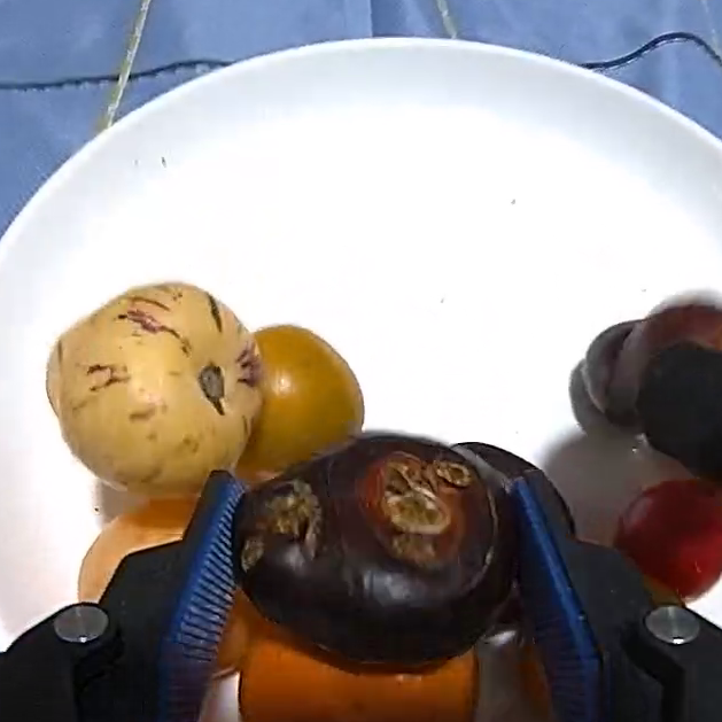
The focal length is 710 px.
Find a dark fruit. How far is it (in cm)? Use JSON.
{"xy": [374, 546], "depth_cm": 10.2}
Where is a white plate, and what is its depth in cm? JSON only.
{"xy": [457, 210], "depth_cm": 23.5}
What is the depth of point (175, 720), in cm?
7.0
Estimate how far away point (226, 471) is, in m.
0.130
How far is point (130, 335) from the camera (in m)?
0.120
